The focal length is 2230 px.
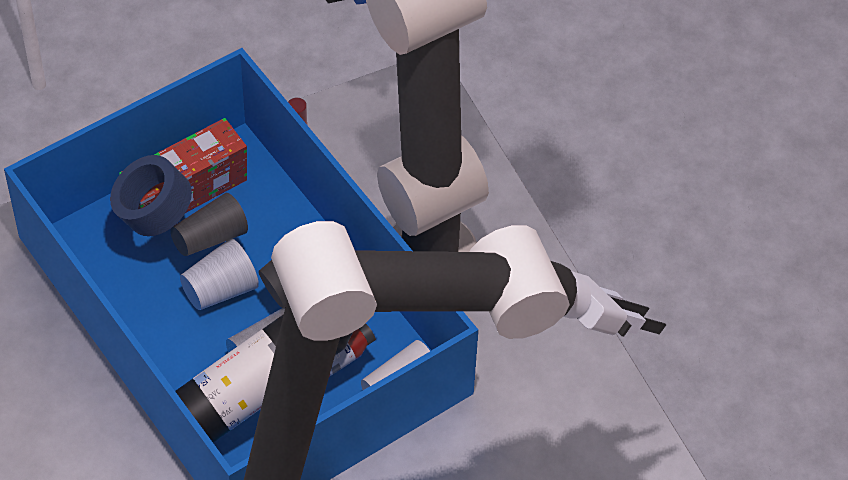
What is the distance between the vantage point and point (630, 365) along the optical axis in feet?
10.512

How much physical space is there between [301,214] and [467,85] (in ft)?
4.428

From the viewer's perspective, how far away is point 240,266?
3.195 m

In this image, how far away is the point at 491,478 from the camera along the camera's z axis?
3.094 metres

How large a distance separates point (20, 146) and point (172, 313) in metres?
1.391

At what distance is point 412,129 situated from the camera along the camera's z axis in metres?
2.998

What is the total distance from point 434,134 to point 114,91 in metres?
1.743

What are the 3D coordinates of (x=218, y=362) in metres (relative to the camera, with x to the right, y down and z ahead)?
(-0.280, 0.167, 3.034)

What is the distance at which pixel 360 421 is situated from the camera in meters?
3.014

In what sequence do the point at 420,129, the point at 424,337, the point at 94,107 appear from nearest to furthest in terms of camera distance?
1. the point at 420,129
2. the point at 424,337
3. the point at 94,107

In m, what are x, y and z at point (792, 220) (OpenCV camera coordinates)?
(0.736, -0.039, 4.452)

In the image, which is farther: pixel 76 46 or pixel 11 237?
pixel 76 46

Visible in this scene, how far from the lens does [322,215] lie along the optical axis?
3.333m

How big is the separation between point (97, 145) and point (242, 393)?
48.0cm

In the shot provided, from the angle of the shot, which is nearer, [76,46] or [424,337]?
[424,337]

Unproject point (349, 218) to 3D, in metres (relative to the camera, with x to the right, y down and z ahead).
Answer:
(-0.108, -0.031, 3.236)

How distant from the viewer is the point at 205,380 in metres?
3.015

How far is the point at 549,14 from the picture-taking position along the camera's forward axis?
4.747 metres

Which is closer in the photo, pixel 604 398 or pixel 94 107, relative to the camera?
pixel 604 398

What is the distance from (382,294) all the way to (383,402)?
1.895ft

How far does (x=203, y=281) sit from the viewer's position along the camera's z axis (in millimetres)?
3183

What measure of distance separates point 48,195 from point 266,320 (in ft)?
1.277

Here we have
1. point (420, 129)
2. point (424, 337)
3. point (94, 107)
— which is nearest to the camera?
point (420, 129)
